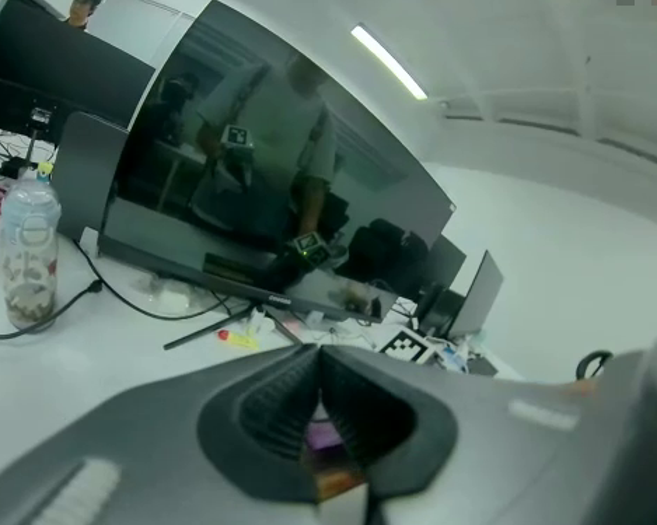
The distance between the camera and the point at (x=273, y=333) comes out to 1.5 ft.
The point at (x=376, y=60) lies at roughly 7.7 ft from the camera.
The point at (x=376, y=60) lies at a distance from the point at (x=301, y=214) of about 11.9 ft.
The point at (x=496, y=132) has a depth from the camera of 8.0 ft.
